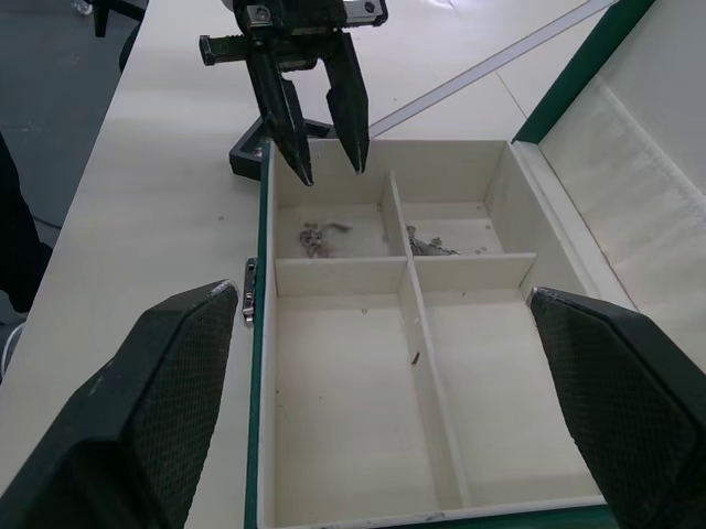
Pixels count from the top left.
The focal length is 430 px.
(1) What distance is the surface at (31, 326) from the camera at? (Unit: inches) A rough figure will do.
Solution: That's 10 inches.
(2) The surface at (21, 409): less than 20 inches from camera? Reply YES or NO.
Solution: YES.
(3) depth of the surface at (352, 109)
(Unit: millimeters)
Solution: It's 235 millimeters away.
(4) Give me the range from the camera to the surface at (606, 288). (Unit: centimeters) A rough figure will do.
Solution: Depth: 22 centimeters.
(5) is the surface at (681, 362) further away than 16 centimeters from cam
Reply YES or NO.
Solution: NO.
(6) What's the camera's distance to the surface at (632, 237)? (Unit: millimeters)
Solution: That's 217 millimeters.
